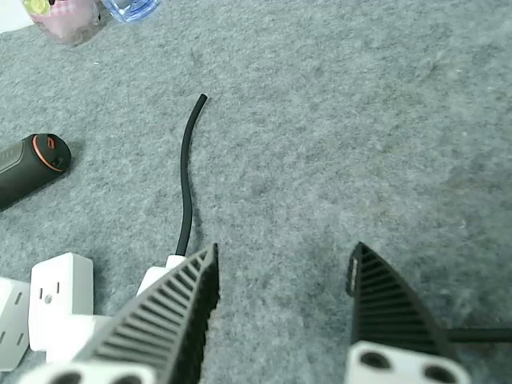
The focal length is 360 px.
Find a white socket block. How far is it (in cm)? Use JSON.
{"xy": [13, 291], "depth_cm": 20.7}
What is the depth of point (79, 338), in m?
0.171
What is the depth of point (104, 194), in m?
0.259
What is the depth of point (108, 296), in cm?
21.5
